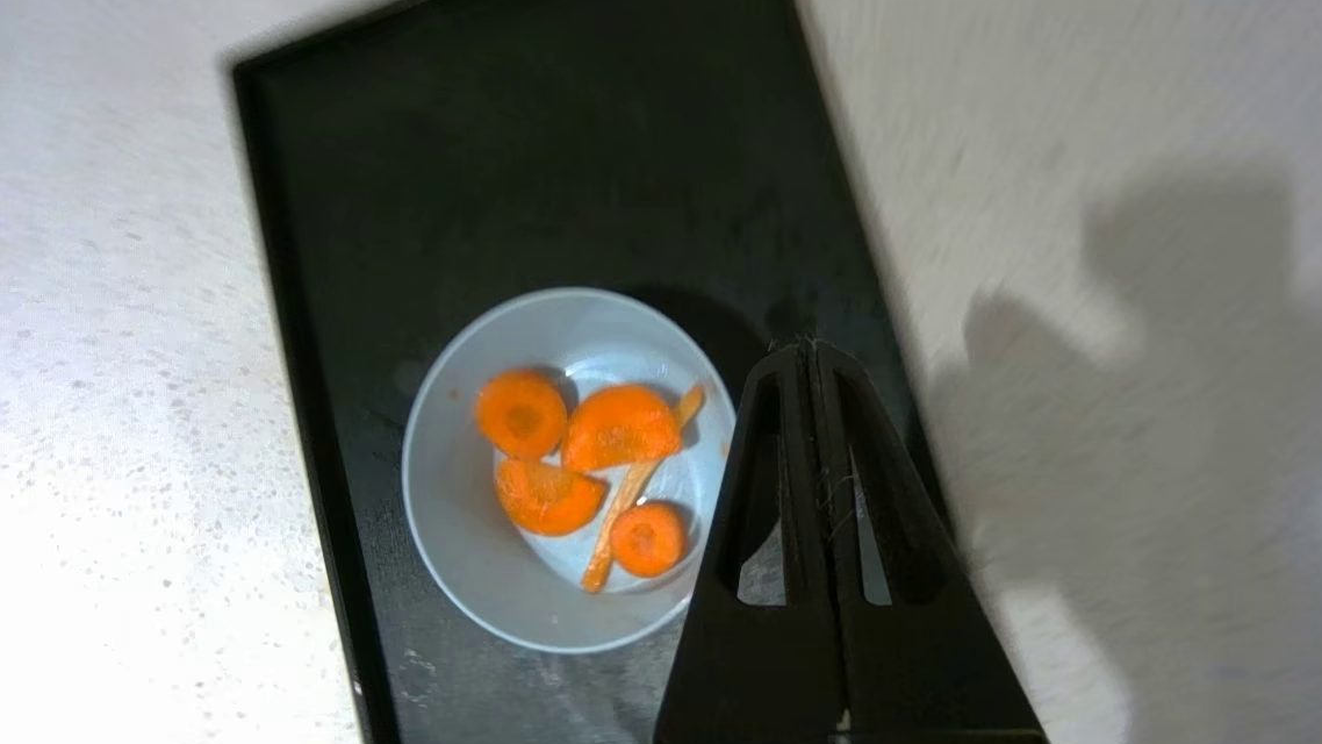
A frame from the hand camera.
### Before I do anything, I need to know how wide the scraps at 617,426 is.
About 3.0 cm

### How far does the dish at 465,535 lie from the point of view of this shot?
About 27.0 cm

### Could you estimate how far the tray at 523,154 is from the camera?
About 31.6 cm

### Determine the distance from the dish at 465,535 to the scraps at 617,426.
About 6.7 cm

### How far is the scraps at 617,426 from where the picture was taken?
About 28.2 cm

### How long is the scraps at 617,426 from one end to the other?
About 4.3 cm

